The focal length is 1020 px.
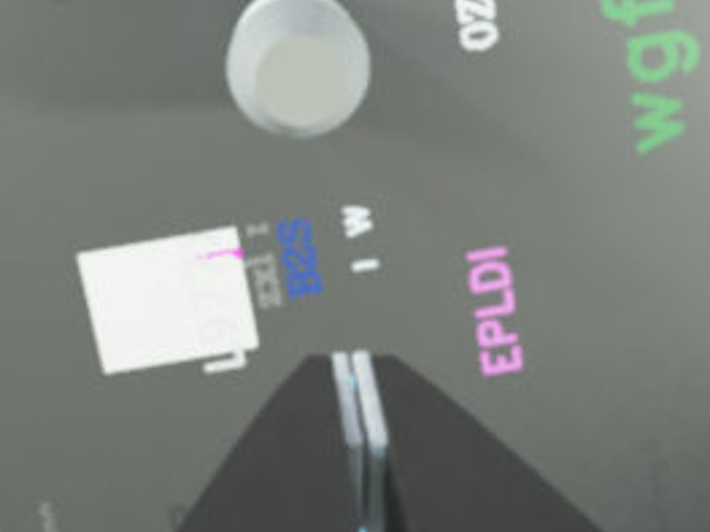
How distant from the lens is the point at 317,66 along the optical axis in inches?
12.64

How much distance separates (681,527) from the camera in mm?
518

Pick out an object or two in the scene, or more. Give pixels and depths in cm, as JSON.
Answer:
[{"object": "bottle", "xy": [298, 63], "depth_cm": 32.0}]

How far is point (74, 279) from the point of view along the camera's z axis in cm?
45.5

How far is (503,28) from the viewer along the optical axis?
0.43 metres

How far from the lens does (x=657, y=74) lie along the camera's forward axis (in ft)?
1.46

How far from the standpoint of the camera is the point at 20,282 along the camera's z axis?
453mm

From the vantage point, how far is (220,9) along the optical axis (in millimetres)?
423
